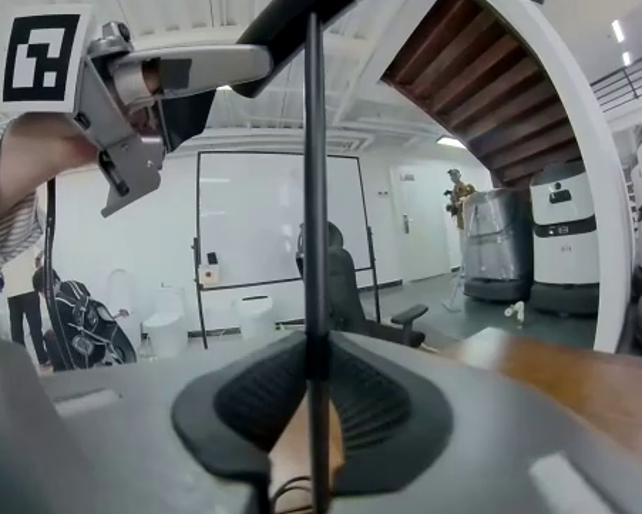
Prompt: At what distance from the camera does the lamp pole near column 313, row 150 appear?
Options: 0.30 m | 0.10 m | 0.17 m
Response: 0.10 m

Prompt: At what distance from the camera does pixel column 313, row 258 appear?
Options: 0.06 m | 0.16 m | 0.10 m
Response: 0.10 m

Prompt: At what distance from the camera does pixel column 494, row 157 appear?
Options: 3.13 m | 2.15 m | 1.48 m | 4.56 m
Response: 2.15 m

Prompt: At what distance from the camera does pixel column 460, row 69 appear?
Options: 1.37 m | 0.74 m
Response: 1.37 m

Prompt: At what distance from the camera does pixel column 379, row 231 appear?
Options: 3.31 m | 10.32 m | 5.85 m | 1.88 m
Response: 3.31 m

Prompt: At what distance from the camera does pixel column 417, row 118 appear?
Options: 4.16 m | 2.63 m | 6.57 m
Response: 2.63 m

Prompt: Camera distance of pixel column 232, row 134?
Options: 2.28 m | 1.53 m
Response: 2.28 m

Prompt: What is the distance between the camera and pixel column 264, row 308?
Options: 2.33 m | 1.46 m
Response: 2.33 m

